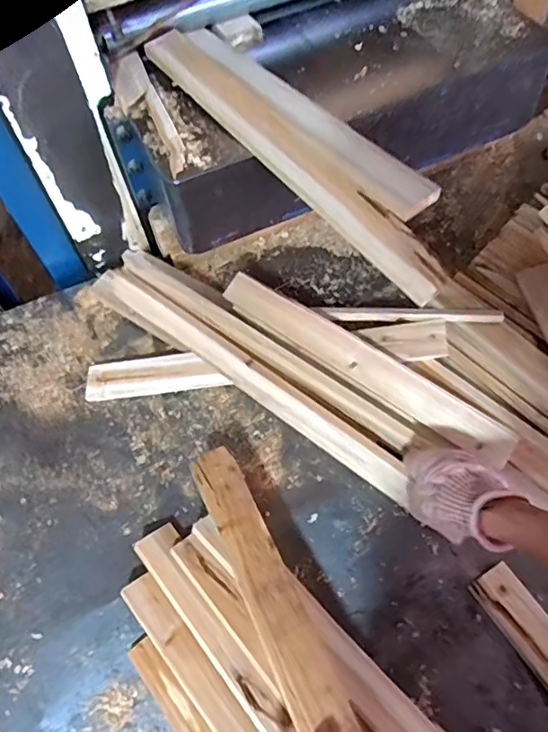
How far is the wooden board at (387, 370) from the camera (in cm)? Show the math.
Opposite edges: (229, 283), (488, 443)
Physical size ≈ 38.2 cm
Apparent size = √((488 - 229)² + (443 - 283)²) = 304 px
Focal length ≈ 550 px
Depth = focal length × physical size / apparent size = 550 × 38.2 / 304 = 69.1 cm
